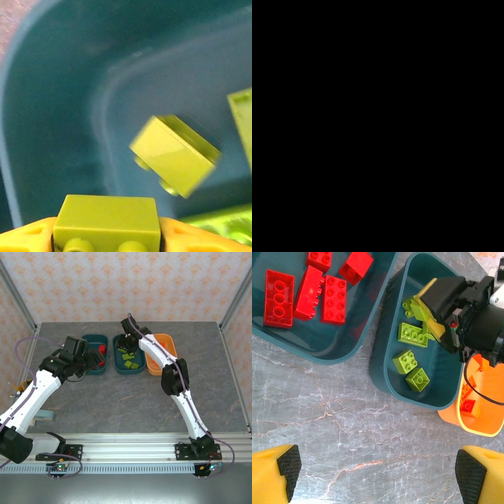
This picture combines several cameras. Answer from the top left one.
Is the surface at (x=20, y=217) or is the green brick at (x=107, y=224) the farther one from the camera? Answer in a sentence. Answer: Of the two, the surface at (x=20, y=217) and the green brick at (x=107, y=224), the farther is the surface at (x=20, y=217).
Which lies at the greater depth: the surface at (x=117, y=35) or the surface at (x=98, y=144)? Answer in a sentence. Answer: Of the pair the surface at (x=117, y=35) and the surface at (x=98, y=144), the one farther out is the surface at (x=98, y=144).
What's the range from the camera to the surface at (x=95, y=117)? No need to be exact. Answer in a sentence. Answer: By my estimate, the surface at (x=95, y=117) is 0.15 m from the camera.
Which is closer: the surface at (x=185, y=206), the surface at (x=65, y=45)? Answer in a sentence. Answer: Of the surface at (x=185, y=206) and the surface at (x=65, y=45), the one in front from the camera's view is the surface at (x=65, y=45).
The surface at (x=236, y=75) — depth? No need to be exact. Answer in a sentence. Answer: The surface at (x=236, y=75) has a depth from the camera of 0.12 m.
